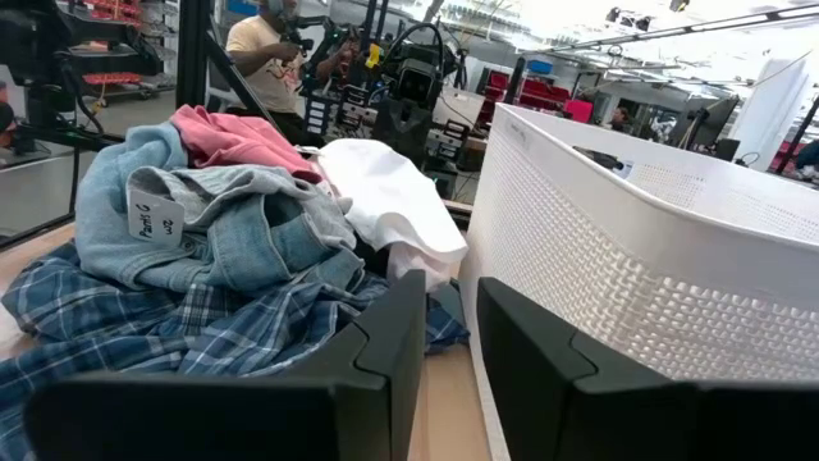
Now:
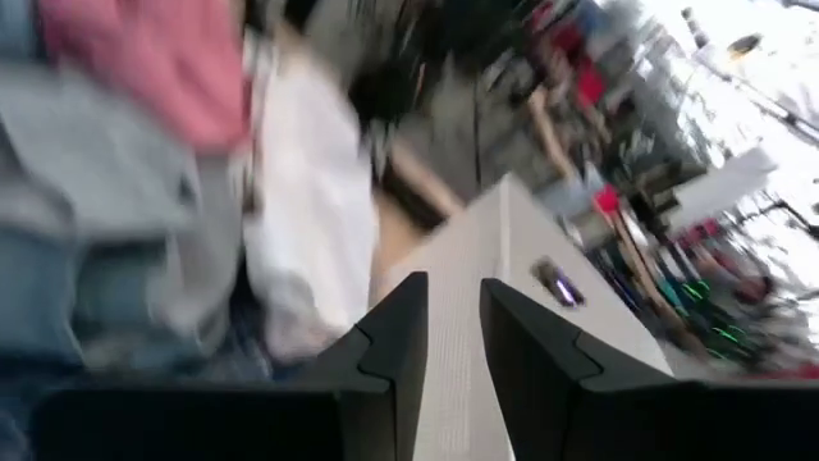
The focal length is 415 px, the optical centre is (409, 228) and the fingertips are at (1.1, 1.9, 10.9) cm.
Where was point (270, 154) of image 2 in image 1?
[335, 179]
